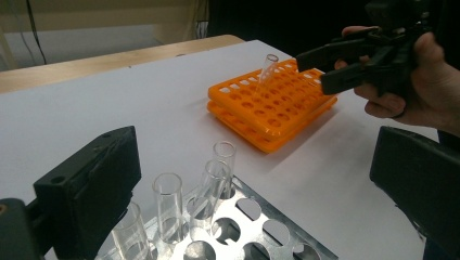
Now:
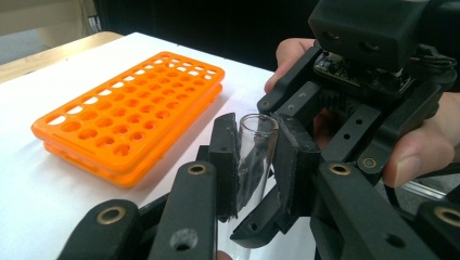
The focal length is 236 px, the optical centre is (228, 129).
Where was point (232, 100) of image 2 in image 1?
[343, 113]
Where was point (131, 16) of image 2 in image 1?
[235, 27]
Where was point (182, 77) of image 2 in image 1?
[309, 82]
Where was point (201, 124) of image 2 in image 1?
[318, 124]
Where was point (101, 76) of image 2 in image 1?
[234, 68]
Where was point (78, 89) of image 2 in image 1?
[219, 74]
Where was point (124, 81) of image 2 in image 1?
[265, 74]
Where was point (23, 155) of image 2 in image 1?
[188, 110]
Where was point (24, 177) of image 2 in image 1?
[191, 124]
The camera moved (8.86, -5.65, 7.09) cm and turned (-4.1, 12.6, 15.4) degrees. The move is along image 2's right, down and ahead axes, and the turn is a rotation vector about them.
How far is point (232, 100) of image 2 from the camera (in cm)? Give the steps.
Match in image 1: (343, 113)
Lens distortion: small
Corrected for the turn = (343, 113) rotated by (4.1, -12.6, -15.4) degrees = (276, 76)
Shift in x = 276 - 232 = 44 px
Pixels from centre = 276 - 228 = 48 px
Depth = (focal length * move right - pixels from centre * move ahead) / shift = (236 * 8.86 - 48 * 7.09) / 44 = (2090.96 - 340.32) / 44 = 1750.64 / 44 = 39.8 cm
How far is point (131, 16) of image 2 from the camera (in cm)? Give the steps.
Match in image 1: (235, 27)
Lens distortion: small
Corrected for the turn = (235, 27) rotated by (4.1, -12.6, -15.4) degrees = (151, 12)
Shift in x = 151 - 131 = 20 px
Pixels from centre = 151 - 228 = -77 px
Depth = (focal length * move right - pixels from centre * move ahead) / shift = (236 * 8.86 - (-77) * 7.09) / 20 = (2090.96 - (-545.93)) / 20 = 2636.89 / 20 = 131.8 cm
